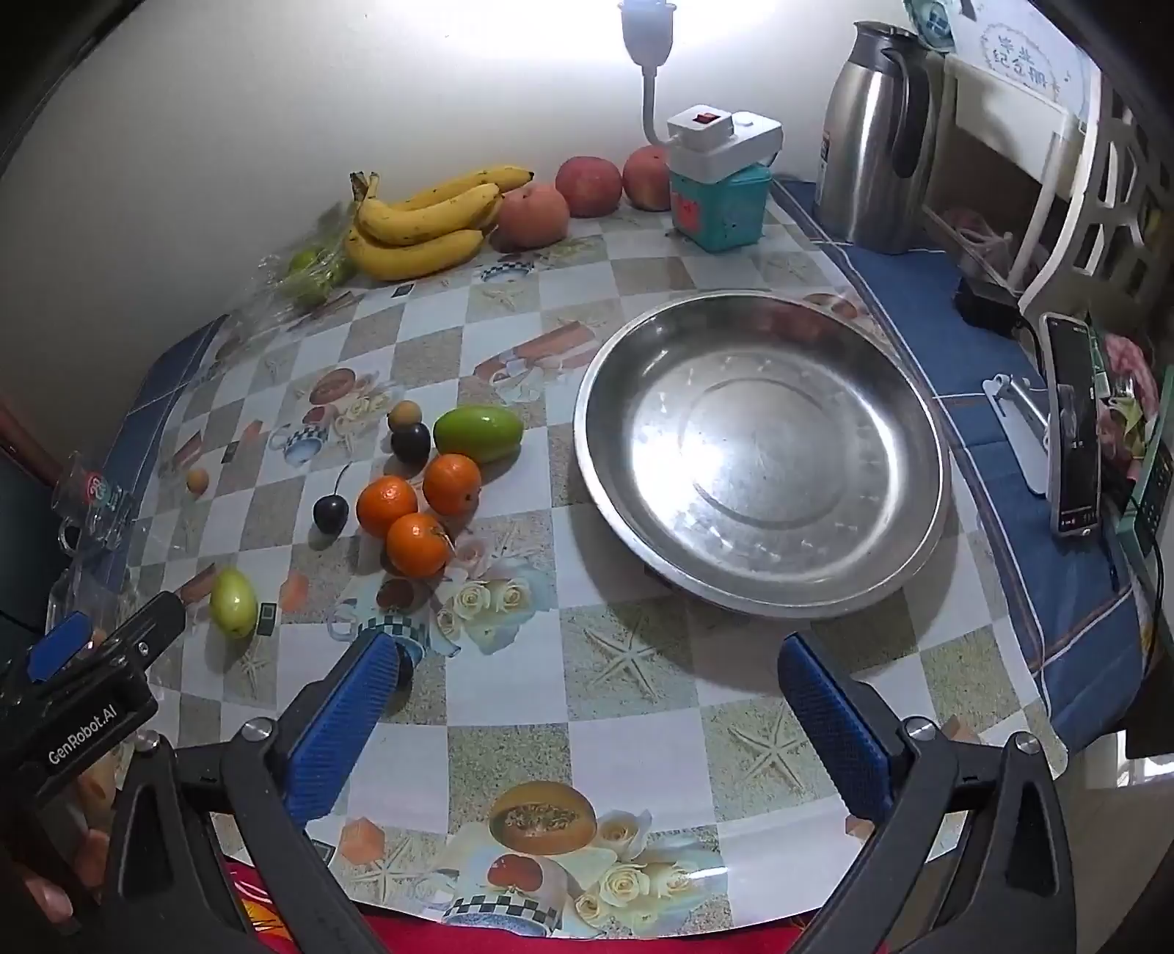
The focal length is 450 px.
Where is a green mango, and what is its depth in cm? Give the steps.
Position in the image: (483, 432)
Edges: (478, 405), (478, 464)
Size in pixels = 464 - 405 = 59 px
Actual size: about 3.7 cm
Depth = focal length * actual size / size in pixels = 450 * 3.7 / 59 = 28.2 cm
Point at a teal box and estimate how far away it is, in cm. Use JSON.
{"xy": [723, 213], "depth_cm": 33.1}
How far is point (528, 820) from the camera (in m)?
0.185
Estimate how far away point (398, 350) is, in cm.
36.1
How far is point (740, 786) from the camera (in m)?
0.182
